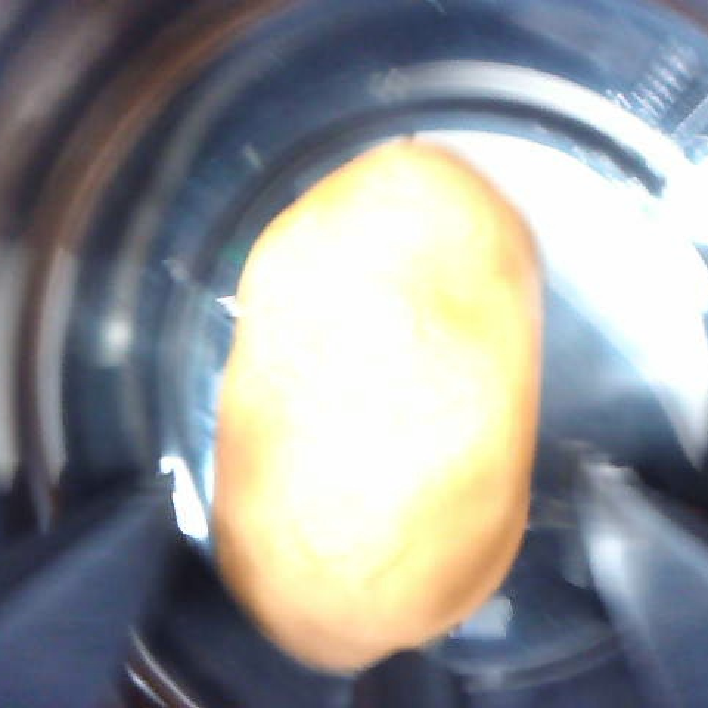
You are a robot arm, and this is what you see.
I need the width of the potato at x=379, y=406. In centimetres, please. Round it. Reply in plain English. The potato at x=379, y=406 measures 5 cm across.
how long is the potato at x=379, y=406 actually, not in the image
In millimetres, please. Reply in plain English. The estimated length of the potato at x=379, y=406 is 88 mm.
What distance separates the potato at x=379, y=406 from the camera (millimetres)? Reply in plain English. The z-distance from the camera to the potato at x=379, y=406 is 96 mm.
